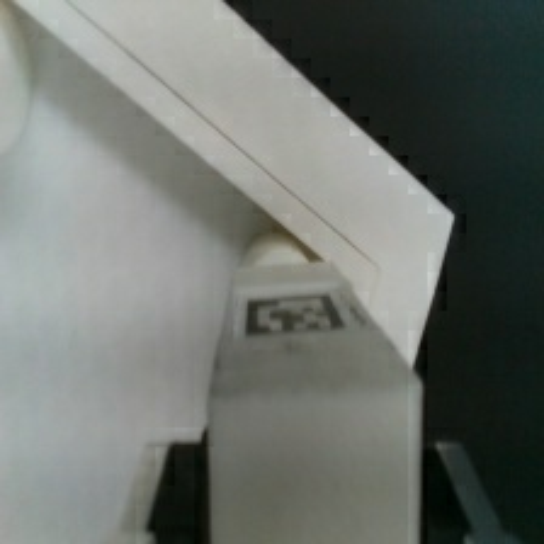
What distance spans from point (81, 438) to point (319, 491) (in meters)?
0.12

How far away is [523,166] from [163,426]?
16.0 cm

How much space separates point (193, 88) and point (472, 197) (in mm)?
116

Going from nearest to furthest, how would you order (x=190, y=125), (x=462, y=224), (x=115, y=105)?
1. (x=190, y=125)
2. (x=115, y=105)
3. (x=462, y=224)

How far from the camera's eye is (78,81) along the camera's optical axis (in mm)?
138

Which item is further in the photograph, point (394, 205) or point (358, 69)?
point (358, 69)

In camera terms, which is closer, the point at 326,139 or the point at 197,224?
the point at 326,139

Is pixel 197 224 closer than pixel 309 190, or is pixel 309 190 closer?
pixel 309 190

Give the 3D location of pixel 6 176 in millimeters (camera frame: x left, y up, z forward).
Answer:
(97, 19, 138)

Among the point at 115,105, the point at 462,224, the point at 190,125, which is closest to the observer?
the point at 190,125

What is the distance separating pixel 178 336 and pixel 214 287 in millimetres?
18

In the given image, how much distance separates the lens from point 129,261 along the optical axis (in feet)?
0.48

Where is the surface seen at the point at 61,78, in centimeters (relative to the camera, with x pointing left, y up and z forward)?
(7.6, 3.8, 13.7)

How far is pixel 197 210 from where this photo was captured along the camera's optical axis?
146 mm

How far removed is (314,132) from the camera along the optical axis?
12.2cm

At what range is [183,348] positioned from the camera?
0.496 feet

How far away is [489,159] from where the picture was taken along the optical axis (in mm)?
159

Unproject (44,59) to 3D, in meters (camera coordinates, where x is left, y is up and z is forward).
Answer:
(0.081, 0.041, 0.136)

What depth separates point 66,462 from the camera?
0.495 ft

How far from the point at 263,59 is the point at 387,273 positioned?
0.06m

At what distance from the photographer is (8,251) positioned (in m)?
0.14

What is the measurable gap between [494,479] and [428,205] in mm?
92

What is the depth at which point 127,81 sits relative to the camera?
11.5 cm
